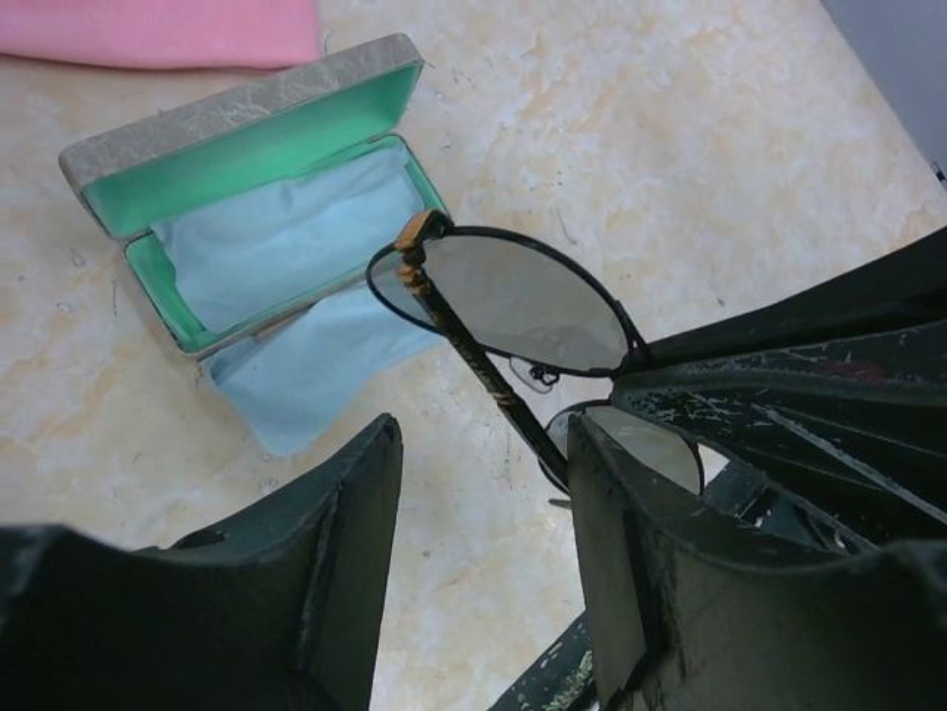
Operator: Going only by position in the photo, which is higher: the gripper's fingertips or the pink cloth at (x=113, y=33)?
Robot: the pink cloth at (x=113, y=33)
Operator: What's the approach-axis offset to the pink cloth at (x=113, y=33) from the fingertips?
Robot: 22.9 cm
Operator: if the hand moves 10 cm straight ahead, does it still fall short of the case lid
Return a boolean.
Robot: true
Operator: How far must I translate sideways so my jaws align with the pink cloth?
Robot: left: 19.0 cm
